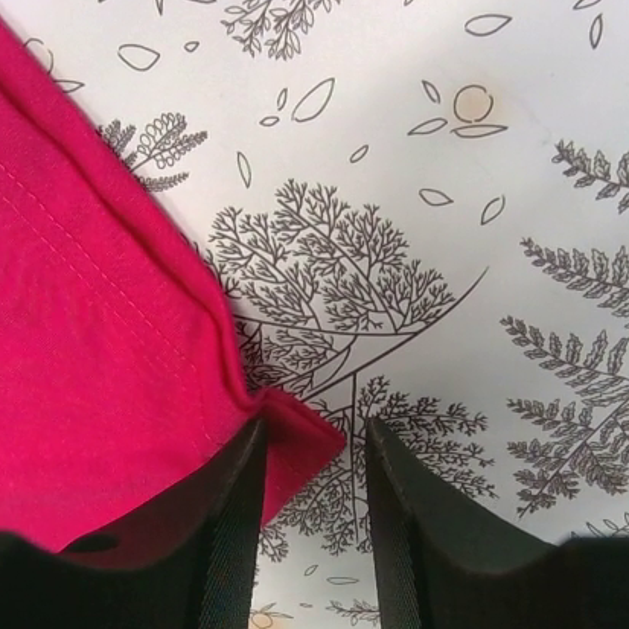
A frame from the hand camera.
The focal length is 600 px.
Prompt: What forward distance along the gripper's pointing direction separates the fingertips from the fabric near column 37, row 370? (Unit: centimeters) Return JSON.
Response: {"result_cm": 1.9}

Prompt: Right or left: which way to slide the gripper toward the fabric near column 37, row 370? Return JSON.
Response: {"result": "left"}

